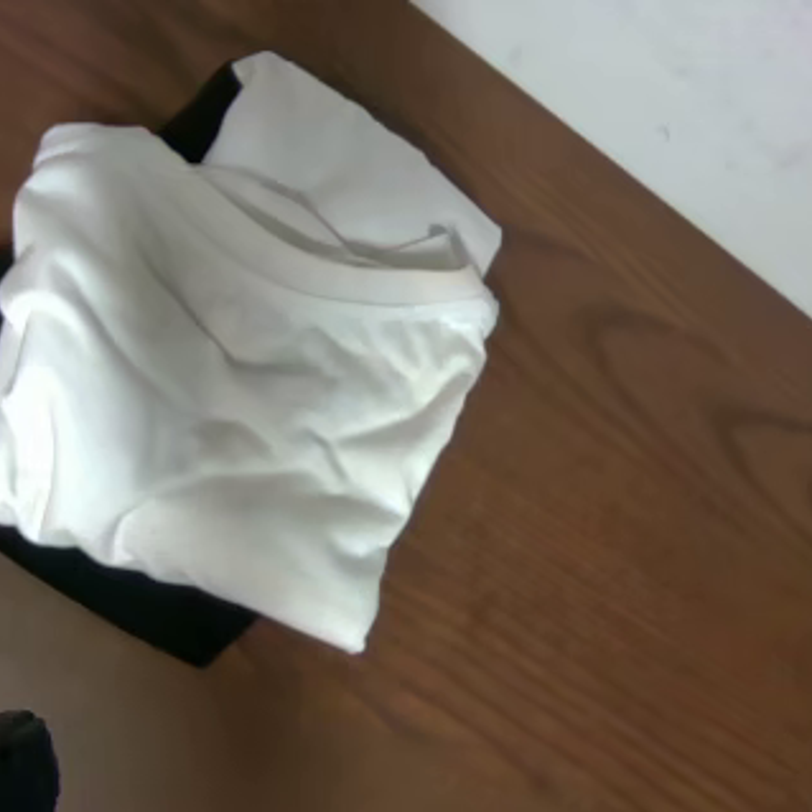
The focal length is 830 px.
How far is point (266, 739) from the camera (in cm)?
38.5
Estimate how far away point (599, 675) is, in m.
0.468
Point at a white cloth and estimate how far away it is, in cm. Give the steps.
Position in the image: (232, 378)
Endpoints: (17, 252), (462, 406)
Apparent span = √((462 - 17)² + (406 - 252)²) = 471 px
Physical span ≈ 18.1 cm
Depth = focal length × physical span / apparent span = 830 × 18.1 / 471 = 31.9 cm
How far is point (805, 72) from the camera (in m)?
0.395
